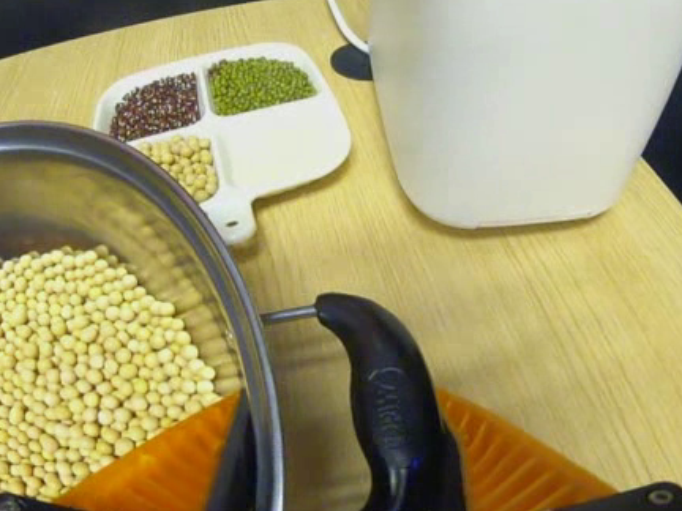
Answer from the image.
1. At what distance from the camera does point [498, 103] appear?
196mm
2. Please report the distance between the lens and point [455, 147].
224mm
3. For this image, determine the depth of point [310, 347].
230mm
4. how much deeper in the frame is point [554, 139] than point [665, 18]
62mm
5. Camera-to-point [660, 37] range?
161mm
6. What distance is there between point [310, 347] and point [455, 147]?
120mm
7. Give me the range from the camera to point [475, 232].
277mm
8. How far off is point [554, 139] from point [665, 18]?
81mm
